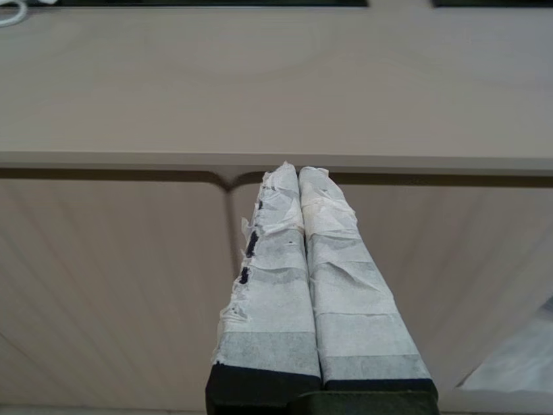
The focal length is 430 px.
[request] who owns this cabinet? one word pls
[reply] Unknown
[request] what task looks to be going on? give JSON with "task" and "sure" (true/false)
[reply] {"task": "possibly approaching the cupboard to open a door, nothing is being held", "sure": false}
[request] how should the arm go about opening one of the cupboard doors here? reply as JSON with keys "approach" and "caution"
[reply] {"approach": "look for an edge or gap at the top of the door to hook a fingertip into, then pull slowly", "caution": "don't force it, and keep the fingertips from jamming under the countertop"}
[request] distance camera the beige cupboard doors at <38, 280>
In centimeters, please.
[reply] 54.0 cm
